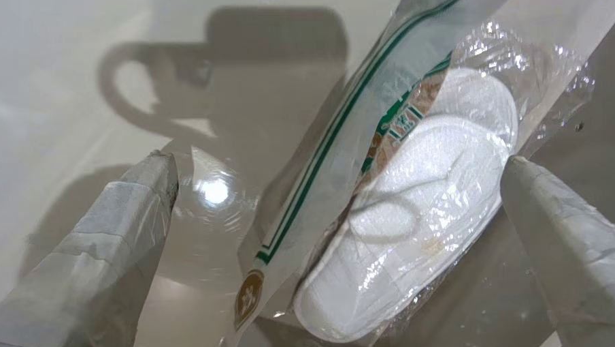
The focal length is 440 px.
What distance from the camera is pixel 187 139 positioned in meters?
0.354

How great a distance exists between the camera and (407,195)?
14.38 inches

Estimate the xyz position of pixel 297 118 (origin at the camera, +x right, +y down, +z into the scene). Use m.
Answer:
(-0.008, -0.044, 0.360)

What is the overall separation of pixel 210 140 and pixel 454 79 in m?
0.193

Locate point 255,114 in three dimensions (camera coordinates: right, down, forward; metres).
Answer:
(-0.041, -0.046, 0.352)

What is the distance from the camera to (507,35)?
32.8cm

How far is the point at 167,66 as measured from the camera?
315mm

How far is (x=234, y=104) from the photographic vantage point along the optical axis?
344mm

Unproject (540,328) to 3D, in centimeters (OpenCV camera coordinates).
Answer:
(16.8, 11.1, 31.6)

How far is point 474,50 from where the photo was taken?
32.8 cm

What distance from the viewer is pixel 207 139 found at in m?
0.358

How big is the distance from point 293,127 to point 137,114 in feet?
0.396

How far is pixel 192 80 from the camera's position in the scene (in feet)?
1.066

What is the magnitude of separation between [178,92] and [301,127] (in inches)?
3.93

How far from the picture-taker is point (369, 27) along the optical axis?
1.051 feet
